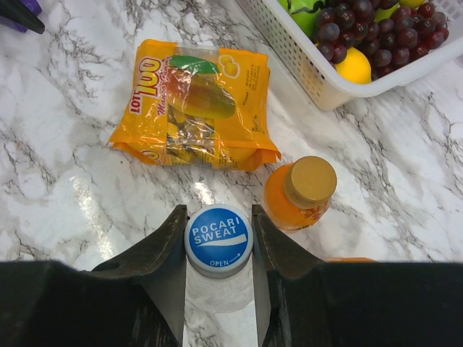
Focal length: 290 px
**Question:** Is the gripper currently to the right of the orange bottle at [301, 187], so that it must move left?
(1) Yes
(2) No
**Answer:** 2

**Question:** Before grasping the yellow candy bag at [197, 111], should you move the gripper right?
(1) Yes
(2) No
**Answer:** 2

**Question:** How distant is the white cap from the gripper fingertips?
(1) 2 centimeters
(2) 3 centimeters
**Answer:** 2

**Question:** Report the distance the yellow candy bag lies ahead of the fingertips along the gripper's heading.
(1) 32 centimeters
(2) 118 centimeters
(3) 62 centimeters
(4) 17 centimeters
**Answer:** 4

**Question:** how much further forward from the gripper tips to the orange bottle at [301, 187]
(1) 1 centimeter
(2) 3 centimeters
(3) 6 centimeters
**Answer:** 3

